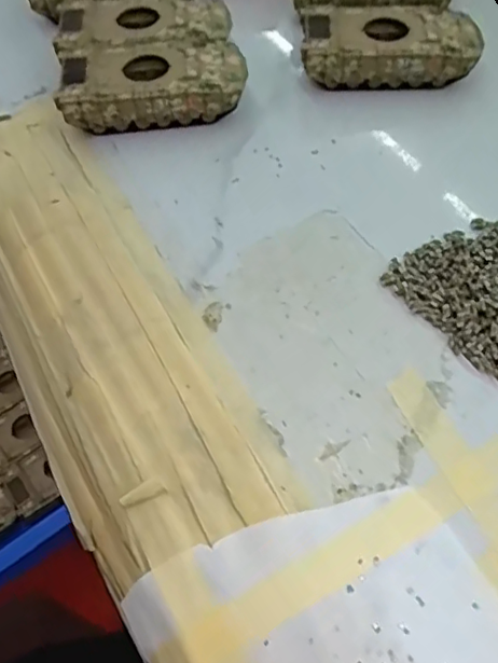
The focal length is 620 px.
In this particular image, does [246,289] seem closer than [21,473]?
Yes

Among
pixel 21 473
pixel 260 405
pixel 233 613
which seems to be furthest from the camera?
pixel 21 473

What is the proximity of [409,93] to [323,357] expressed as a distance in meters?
0.188

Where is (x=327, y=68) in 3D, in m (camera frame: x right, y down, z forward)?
(0.042, -0.142, 0.338)

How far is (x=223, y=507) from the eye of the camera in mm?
214

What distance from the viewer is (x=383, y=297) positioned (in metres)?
0.268

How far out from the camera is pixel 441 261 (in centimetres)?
27.1

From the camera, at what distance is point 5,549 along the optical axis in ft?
1.453

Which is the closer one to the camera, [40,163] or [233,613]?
[233,613]

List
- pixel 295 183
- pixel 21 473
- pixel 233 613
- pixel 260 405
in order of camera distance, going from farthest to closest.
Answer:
pixel 21 473 → pixel 295 183 → pixel 260 405 → pixel 233 613

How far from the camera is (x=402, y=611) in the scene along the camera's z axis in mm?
195

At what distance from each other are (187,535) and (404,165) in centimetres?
22.5

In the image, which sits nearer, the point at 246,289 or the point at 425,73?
the point at 246,289

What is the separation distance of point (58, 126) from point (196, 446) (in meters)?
0.203

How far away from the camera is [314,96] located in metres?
0.351

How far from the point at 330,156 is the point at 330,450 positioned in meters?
0.165

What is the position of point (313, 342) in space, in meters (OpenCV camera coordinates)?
(0.027, 0.005, 0.257)

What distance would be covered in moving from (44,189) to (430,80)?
8.43 inches

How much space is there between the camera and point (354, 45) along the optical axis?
334mm

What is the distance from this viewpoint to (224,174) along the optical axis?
1.047ft

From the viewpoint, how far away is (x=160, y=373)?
24.3cm

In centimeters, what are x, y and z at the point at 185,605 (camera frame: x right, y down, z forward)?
(-2.0, 8.9, 19.9)

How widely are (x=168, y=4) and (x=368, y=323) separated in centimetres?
23.7
